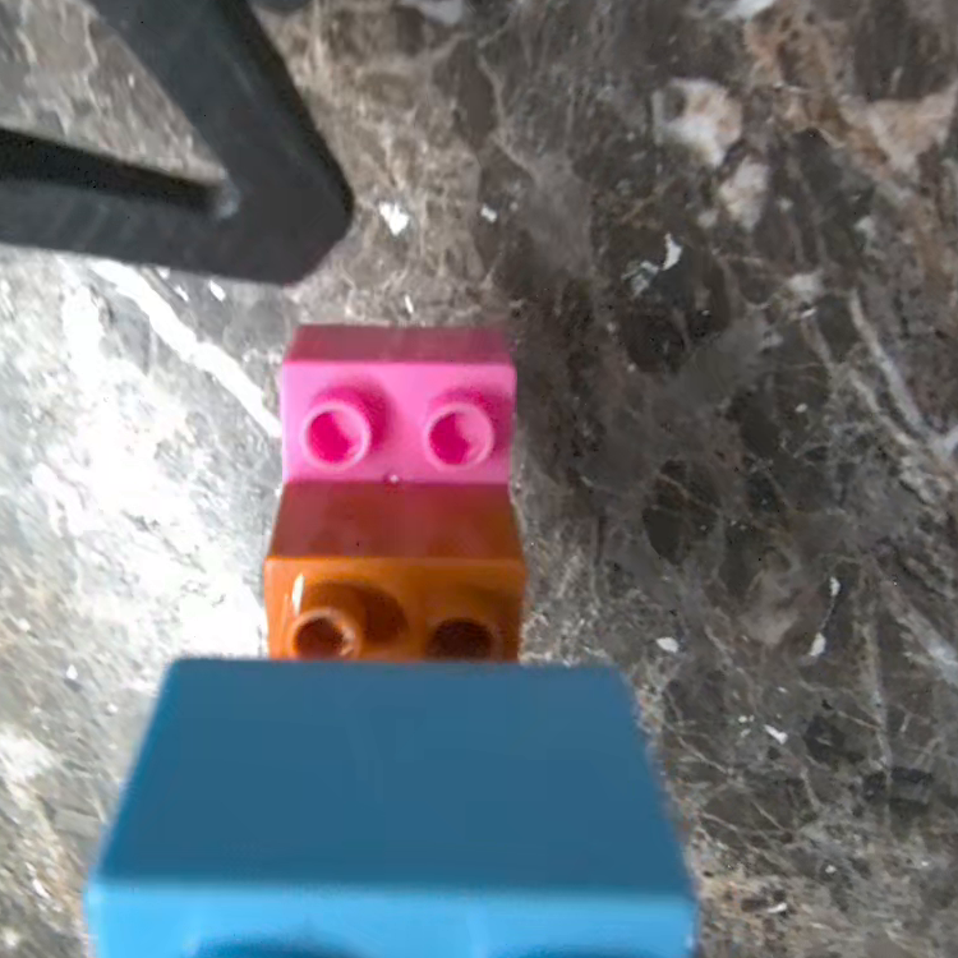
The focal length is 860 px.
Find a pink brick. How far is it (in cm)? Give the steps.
Location: (397, 396)
Edges: (281, 403), (512, 406)
Span in pixels = √((512 − 281)² + (406 − 403)²) = 231 px
Actual span ≈ 3.1 cm
Depth = focal length × actual span ÷ span in pixels = 860 × 3.1 ÷ 231 = 11.5 cm
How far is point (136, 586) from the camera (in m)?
0.199
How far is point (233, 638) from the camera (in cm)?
19.8
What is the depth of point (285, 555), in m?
0.103
